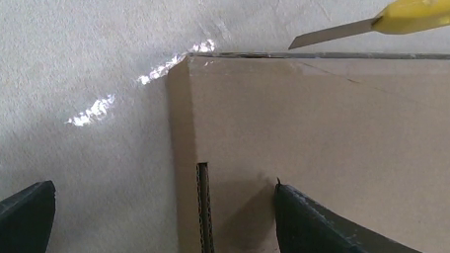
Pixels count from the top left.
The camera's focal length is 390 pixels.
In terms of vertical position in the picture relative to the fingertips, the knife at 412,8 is further up.
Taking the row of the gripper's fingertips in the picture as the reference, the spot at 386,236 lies below it.
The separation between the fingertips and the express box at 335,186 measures 7 cm.
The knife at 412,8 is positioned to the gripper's right.
